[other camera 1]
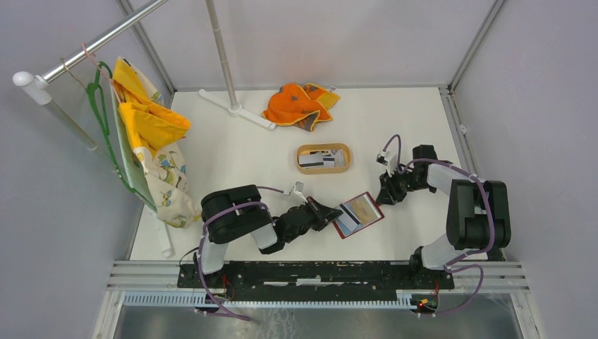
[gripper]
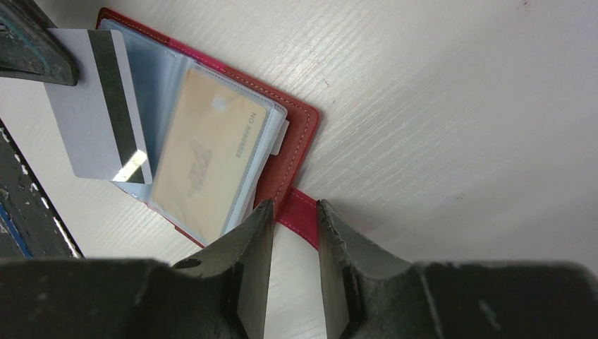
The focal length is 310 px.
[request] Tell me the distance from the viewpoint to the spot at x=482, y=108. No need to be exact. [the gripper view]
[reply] 5 inches.
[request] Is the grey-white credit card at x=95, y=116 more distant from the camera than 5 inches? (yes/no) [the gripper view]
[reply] Yes.
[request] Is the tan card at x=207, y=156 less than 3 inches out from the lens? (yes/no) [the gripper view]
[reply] No.
